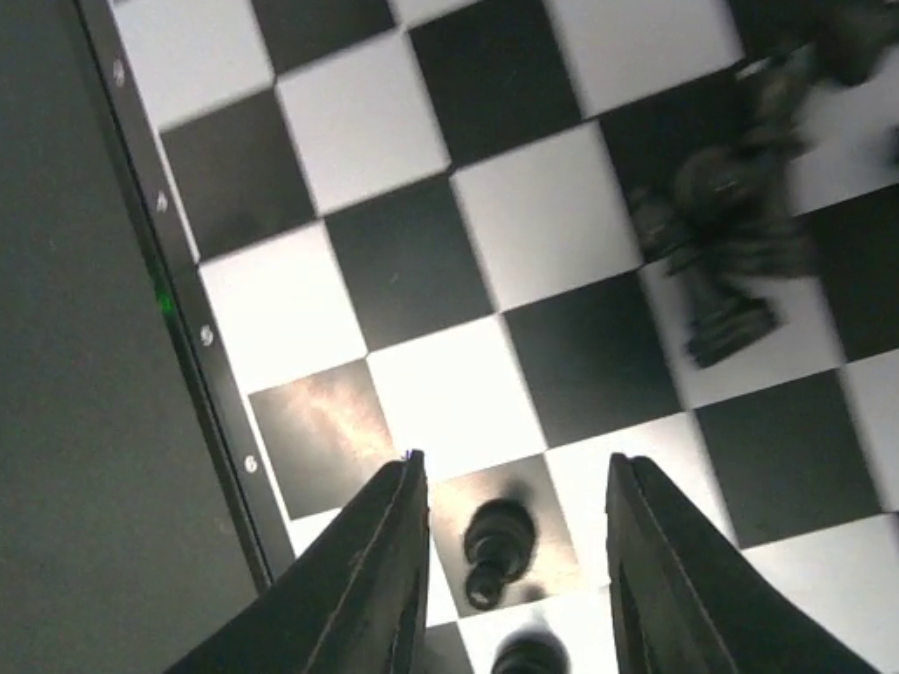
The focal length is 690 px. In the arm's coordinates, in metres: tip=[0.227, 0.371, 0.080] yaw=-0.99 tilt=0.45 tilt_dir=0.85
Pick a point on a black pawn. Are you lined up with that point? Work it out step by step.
Black pawn: at (498, 542)
Going straight down, the gripper lands at: (545, 406)
Offset right in the picture ≈ -0.010 m
Offset up in the picture ≈ -0.030 m
Picture right, in the arm's axes = (cos(yaw), sin(yaw)) = (cos(-0.99), sin(-0.99)) = (0.549, -0.836)
Picture up, in the arm's axes = (-sin(yaw), cos(yaw)) = (0.836, 0.549)
Move = offset right · picture right + offset up · picture up = -0.010 · (0.549, -0.836) + (-0.030) · (0.836, 0.549) = (-0.031, -0.008) m
Target = tip + move = (0.227, 0.371) + (-0.031, -0.008) = (0.196, 0.363) m
Distance to move = √((-0.031)² + (-0.008)²) = 0.032 m
Lined up (within 0.02 m)? 0.032 ≥ 0.02, so no
